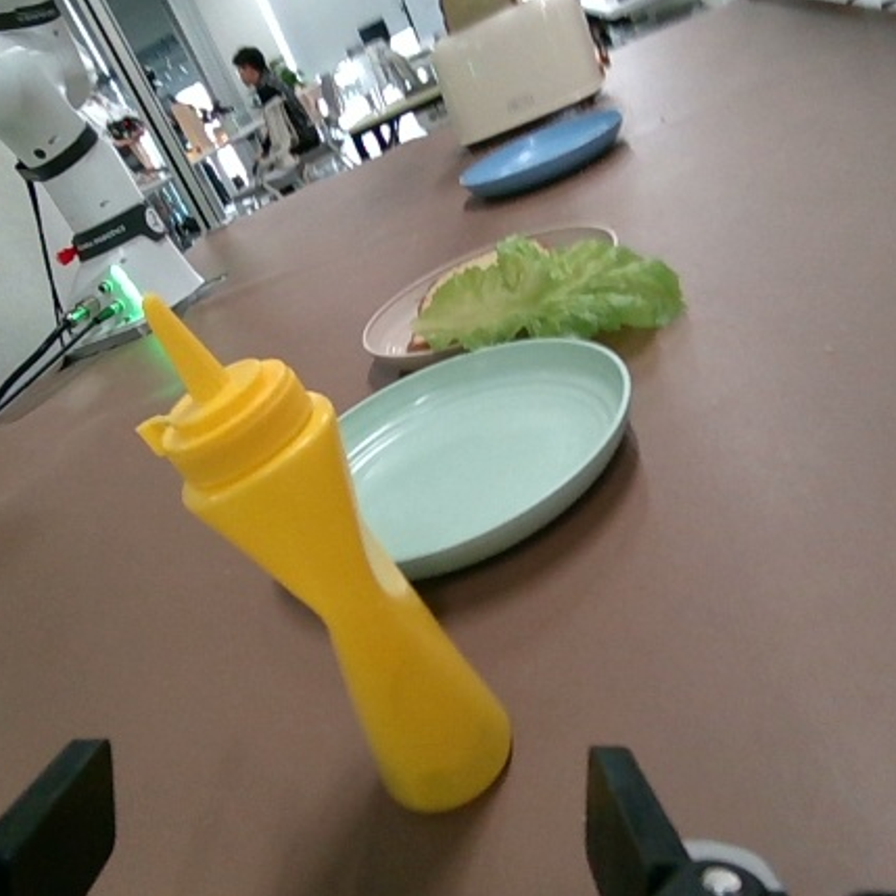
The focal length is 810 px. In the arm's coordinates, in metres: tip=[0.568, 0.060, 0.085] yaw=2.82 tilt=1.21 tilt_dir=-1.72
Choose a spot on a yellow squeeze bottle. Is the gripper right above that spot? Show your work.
Yellow squeeze bottle: pixel (253, 448)
Going straight down, the gripper lands: below the picture
Offset right in the picture ~ -0.008 m
Offset up in the picture ~ 0.062 m
Picture right, in the arm's axes = (cos(yaw), sin(yaw)) = (cos(2.82), sin(2.82)) = (-0.949, 0.316)
Picture up, in the arm's axes = (-sin(yaw), cos(yaw)) = (-0.316, -0.949)
Move = offset right * picture right + offset up * picture up = -0.008 * (-0.949, 0.316) + 0.062 * (-0.316, -0.949) = (-0.012, -0.061) m
Goal = tip + move = (0.568, 0.060) + (-0.012, -0.061) = (0.556, -0.001) m
Distance to move = sqrt((-0.012)**2 + (-0.061)**2) = 0.062 m
Lined up (within 0.02 m)? 0.062 >= 0.02, so no
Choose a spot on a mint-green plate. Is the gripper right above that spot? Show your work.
Mint-green plate: pixel (477, 448)
Going straight down, the gripper lands: below the picture
Offset right in the picture ~ 0.015 m
Offset up in the picture ~ 0.275 m
Picture right, in the arm's axes = (cos(yaw), sin(yaw)) = (cos(2.82), sin(2.82)) = (-0.949, 0.316)
Picture up, in the arm's axes = (-sin(yaw), cos(yaw)) = (-0.316, -0.949)
Move = offset right * picture right + offset up * picture up = 0.015 * (-0.949, 0.316) + 0.275 * (-0.316, -0.949) = (-0.101, -0.256) m
Goal = tip + move = (0.568, 0.060) + (-0.101, -0.256) = (0.467, -0.196) m
Distance to move = sqrt((-0.101)**2 + (-0.256)**2) = 0.275 m
Lined up (within 0.02 m)? 0.275 >= 0.02, so no
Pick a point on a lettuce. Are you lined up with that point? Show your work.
Lettuce: pixel (594, 287)
Going straight down, the gripper lands: below the picture
Offset right in the picture ~ 0.111 m
Offset up in the picture ~ 0.381 m
Picture right, in the arm's axes = (cos(yaw), sin(yaw)) = (cos(2.82), sin(2.82)) = (-0.949, 0.316)
Picture up, in the arm's axes = (-sin(yaw), cos(yaw)) = (-0.316, -0.949)
Move = offset right * picture right + offset up * picture up = 0.111 * (-0.949, 0.316) + 0.381 * (-0.316, -0.949) = (-0.226, -0.326) m
Goal = tip + move = (0.568, 0.060) + (-0.226, -0.326) = (0.342, -0.266) m
Distance to move = sqrt((-0.226)**2 + (-0.326)**2) = 0.397 m
Lined up (within 0.02 m)? 0.397 >= 0.02, so no
